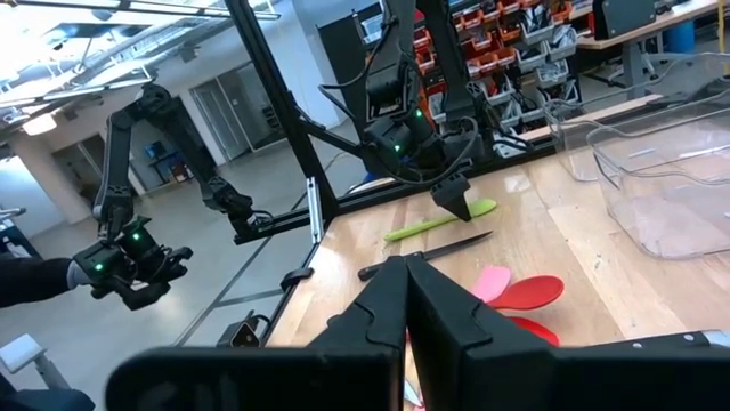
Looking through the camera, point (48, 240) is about 475.5 cm away.
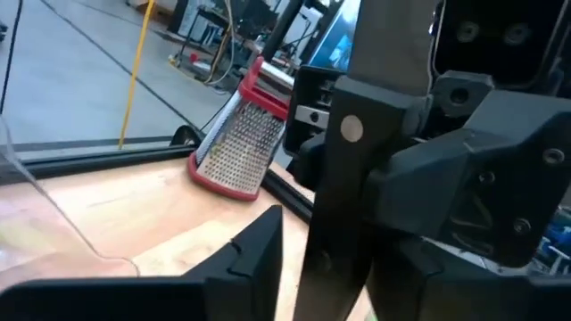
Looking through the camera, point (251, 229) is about 8.3 cm away.
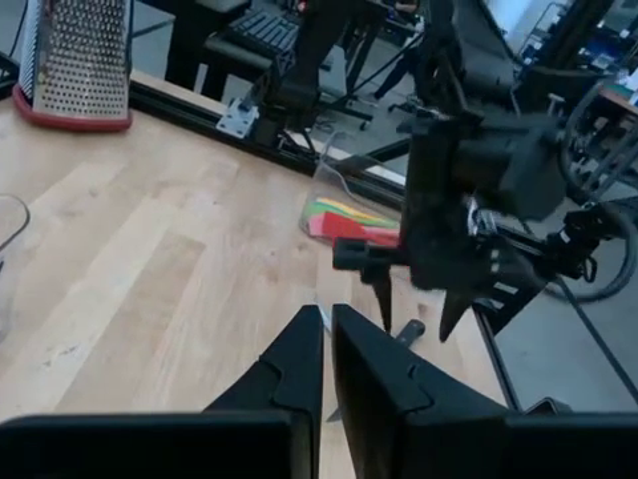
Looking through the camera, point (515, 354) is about 207.6 cm away.
